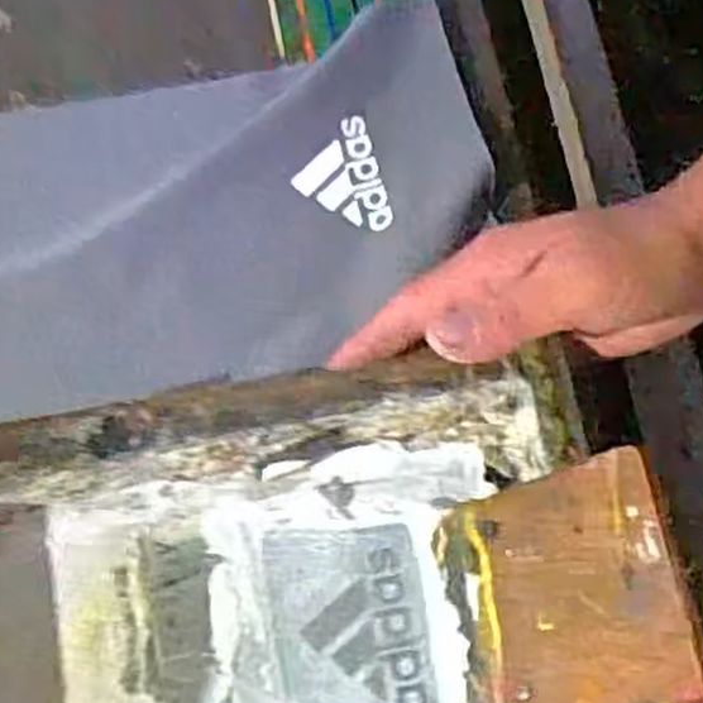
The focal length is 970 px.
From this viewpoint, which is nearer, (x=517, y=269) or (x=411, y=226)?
(x=517, y=269)

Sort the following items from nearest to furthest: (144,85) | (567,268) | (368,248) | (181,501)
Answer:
(567,268), (181,501), (368,248), (144,85)

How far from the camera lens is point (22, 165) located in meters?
0.586

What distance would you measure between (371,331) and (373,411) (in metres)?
0.036

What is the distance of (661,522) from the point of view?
362mm

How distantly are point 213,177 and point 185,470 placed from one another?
0.685ft

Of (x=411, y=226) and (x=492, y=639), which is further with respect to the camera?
(x=411, y=226)

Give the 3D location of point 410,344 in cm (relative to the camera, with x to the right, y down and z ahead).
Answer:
(2.6, -0.2, 42.9)

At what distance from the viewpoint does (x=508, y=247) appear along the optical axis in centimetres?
40.8

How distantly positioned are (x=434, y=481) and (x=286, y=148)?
0.744 ft

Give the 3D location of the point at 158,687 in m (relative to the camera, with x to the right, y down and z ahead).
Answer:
(-0.082, 0.144, 0.409)

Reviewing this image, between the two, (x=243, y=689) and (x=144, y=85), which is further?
(x=144, y=85)

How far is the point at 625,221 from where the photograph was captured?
0.396 meters

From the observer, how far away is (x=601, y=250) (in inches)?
15.20

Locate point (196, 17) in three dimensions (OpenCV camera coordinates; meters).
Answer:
(-0.092, -0.200, 0.622)

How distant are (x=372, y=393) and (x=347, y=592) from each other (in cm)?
9.1

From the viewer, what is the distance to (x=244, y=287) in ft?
1.812

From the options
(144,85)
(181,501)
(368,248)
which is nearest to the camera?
(181,501)

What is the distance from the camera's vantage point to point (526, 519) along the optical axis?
39.7 cm

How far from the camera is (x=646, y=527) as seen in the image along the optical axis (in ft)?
1.192

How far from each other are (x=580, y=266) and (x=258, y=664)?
217 mm

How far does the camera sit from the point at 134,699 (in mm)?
406

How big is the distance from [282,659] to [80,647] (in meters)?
0.086
